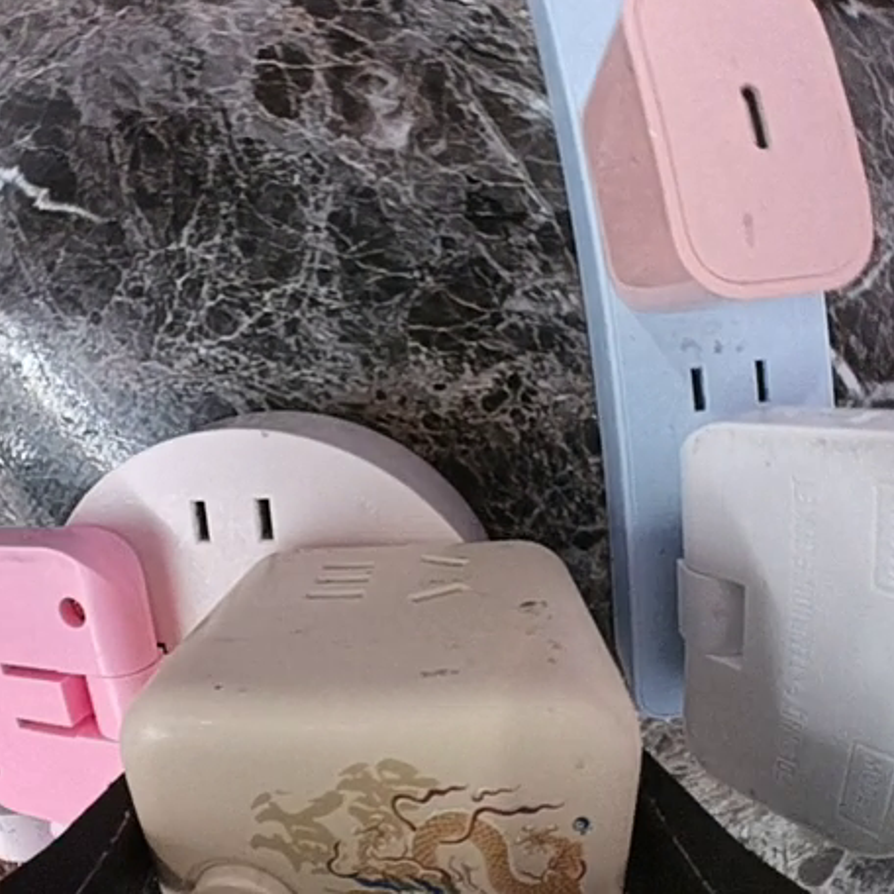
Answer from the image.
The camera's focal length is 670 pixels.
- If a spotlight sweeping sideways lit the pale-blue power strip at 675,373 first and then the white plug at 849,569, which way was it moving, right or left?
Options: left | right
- right
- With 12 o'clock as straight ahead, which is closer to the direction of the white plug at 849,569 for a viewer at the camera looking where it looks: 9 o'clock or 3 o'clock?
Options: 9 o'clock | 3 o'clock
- 3 o'clock
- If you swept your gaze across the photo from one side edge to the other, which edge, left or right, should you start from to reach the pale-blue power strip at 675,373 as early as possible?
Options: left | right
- right
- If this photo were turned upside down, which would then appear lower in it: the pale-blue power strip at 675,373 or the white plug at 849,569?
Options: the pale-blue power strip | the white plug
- the pale-blue power strip
